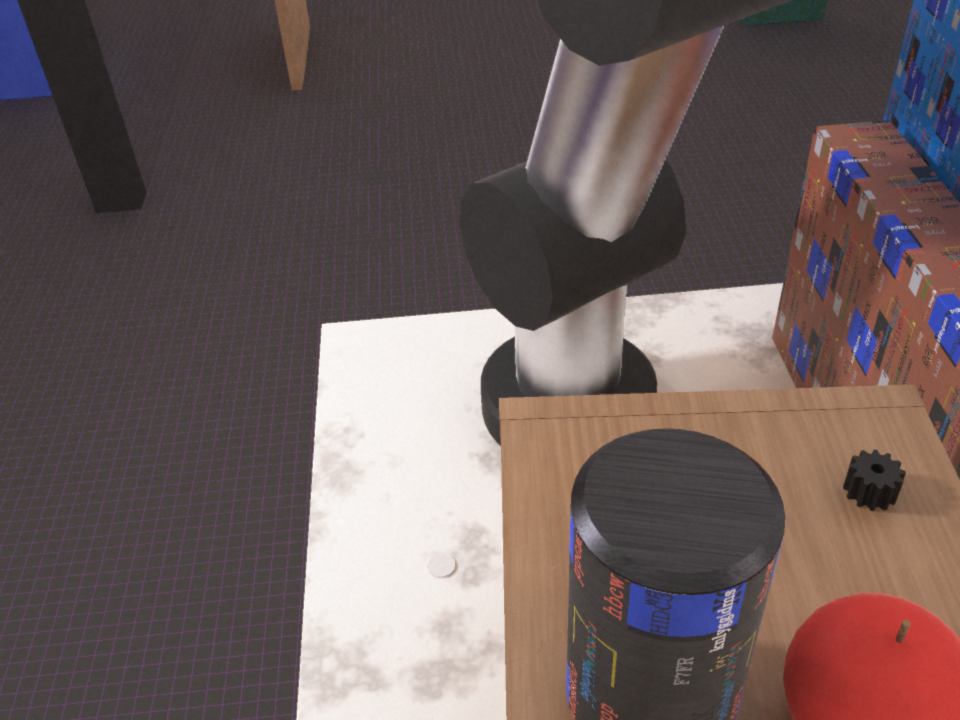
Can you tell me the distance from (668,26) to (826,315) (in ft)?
1.107

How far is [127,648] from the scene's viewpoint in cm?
166.7

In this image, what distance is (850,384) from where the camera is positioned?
66.6 centimetres

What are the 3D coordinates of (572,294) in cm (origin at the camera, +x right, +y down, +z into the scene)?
(5.9, -4.1, 61.0)

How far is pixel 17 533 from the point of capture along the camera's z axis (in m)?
1.870

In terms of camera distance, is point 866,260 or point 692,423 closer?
point 692,423

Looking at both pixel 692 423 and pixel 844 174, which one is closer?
pixel 692 423

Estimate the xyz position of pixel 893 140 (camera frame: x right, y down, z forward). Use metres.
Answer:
(0.286, -0.152, 0.666)

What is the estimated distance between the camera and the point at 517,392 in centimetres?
73.4

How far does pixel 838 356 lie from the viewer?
68.2 centimetres

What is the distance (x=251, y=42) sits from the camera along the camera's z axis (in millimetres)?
3562

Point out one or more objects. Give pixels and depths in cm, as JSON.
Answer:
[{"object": "coin", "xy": [441, 566], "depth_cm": 65.7}]

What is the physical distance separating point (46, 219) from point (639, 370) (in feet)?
7.941

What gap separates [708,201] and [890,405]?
7.277 feet

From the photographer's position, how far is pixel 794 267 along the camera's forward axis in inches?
29.55

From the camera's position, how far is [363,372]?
2.661 ft

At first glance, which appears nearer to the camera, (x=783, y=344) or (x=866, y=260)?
(x=866, y=260)

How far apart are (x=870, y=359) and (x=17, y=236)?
8.410ft
